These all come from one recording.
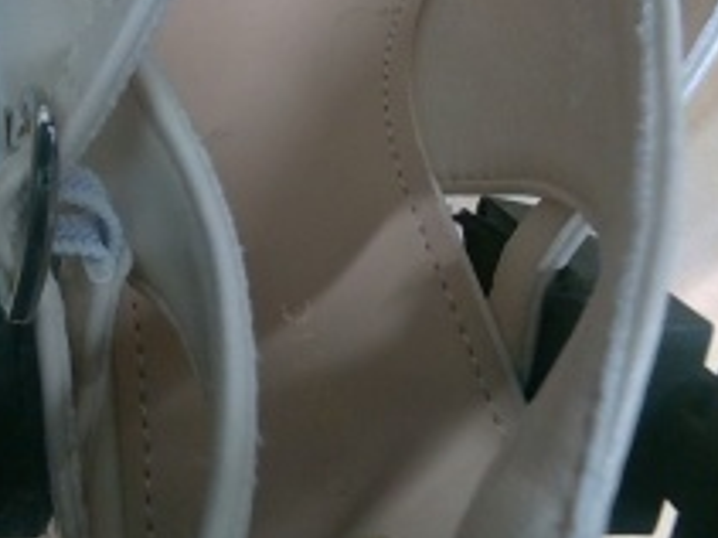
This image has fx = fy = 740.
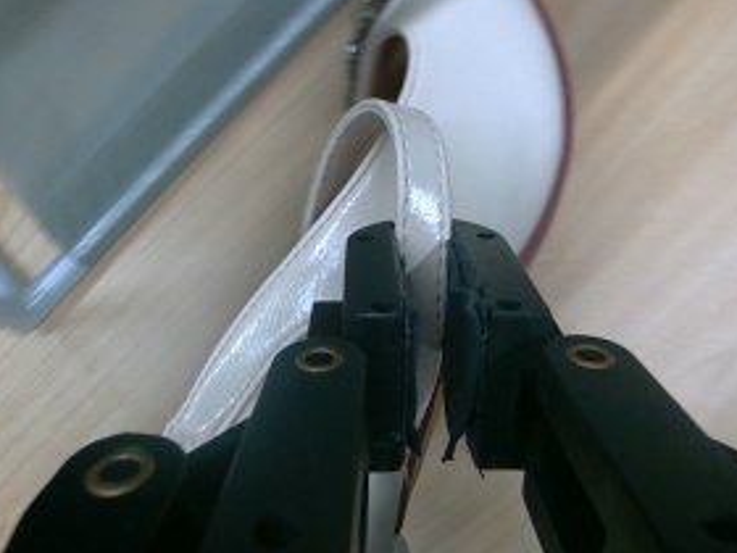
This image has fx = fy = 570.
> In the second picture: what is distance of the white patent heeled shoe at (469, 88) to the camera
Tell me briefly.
About 7 in.
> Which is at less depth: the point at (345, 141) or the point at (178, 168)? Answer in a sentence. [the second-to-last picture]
The point at (178, 168) sits closer.
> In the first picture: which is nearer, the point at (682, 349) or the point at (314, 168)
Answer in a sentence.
The point at (682, 349) is closer to the camera.
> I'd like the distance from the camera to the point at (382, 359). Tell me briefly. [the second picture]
About 3 in.
